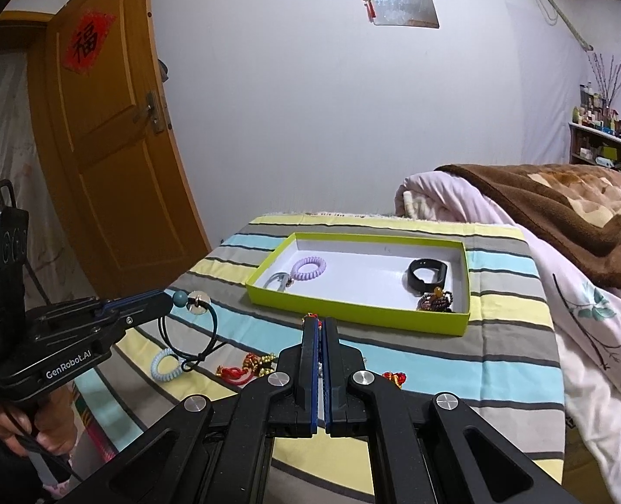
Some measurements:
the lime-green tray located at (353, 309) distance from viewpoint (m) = 0.28
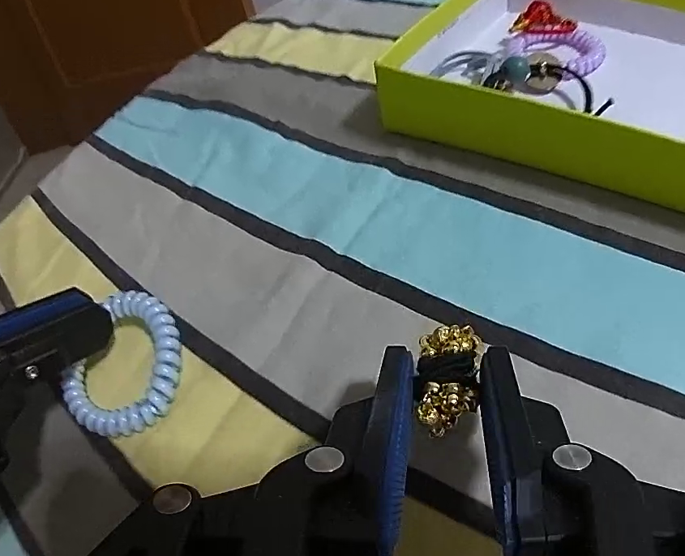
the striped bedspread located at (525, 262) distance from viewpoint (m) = 0.16
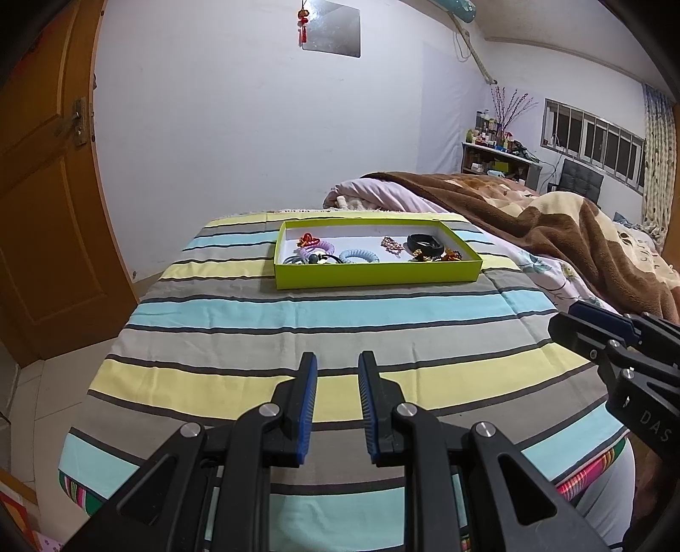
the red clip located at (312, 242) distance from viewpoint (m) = 0.38
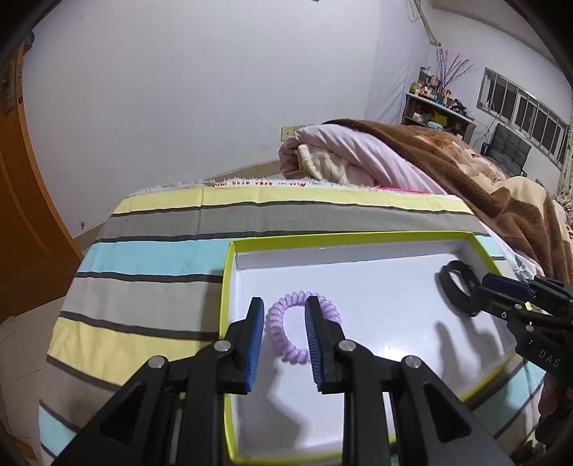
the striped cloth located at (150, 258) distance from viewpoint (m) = 0.19
